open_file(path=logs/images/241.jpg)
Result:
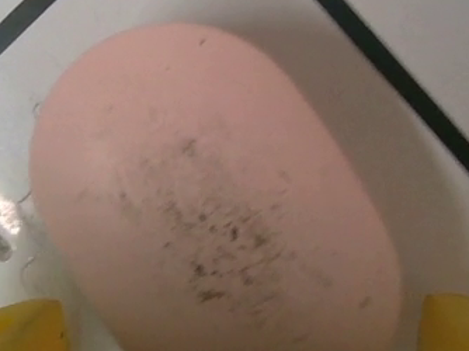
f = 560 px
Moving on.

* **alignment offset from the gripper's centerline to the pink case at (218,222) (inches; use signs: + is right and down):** -0.1, -1.1
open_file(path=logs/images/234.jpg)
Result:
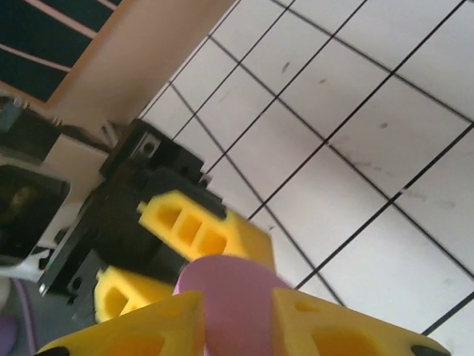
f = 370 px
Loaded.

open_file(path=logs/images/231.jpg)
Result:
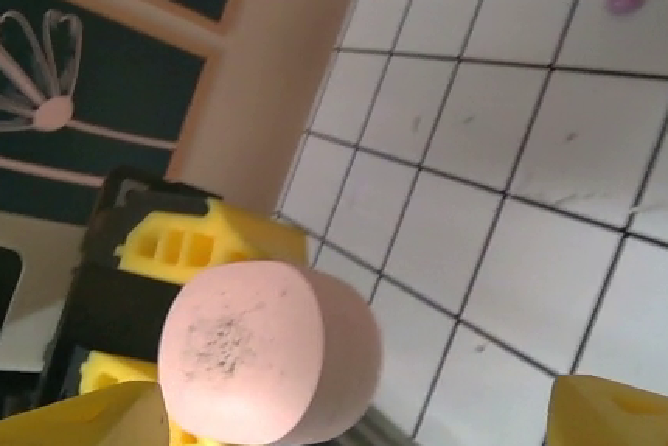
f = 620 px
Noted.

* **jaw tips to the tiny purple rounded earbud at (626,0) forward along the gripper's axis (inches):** 14.0
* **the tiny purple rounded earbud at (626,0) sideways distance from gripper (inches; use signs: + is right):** 7.4
